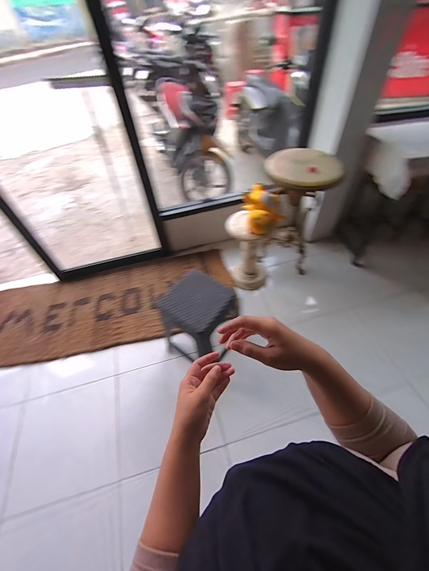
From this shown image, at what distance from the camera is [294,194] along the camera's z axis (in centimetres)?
146.1

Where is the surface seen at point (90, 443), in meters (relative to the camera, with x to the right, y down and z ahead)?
(-0.591, 0.759, 1.212)

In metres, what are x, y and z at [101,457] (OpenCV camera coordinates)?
(-0.525, 0.799, 1.173)

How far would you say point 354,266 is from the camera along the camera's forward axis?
176.2cm

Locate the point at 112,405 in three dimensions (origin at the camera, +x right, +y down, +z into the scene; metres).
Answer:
(-0.529, 0.626, 1.320)

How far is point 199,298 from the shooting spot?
3.727 ft

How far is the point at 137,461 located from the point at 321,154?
6.038 ft

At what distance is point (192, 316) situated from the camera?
3.575 ft

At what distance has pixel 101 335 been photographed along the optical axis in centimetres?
157.8

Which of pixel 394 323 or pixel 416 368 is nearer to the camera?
pixel 416 368

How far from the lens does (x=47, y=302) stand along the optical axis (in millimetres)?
1769

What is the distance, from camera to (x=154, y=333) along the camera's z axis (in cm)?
157.2

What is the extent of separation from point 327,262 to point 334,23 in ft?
4.161

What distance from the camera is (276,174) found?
4.490 feet

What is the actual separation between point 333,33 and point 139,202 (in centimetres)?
170.6

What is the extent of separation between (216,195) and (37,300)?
1628mm

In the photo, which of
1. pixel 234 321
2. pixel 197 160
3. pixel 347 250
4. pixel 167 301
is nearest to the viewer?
pixel 234 321

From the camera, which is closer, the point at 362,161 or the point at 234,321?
the point at 234,321

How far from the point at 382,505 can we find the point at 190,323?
3.004ft

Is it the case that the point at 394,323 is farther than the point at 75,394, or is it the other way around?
the point at 394,323

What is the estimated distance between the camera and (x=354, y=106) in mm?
1411

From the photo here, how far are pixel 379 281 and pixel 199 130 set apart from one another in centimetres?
184.5

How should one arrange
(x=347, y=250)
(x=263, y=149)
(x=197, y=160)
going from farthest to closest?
(x=263, y=149) > (x=197, y=160) > (x=347, y=250)
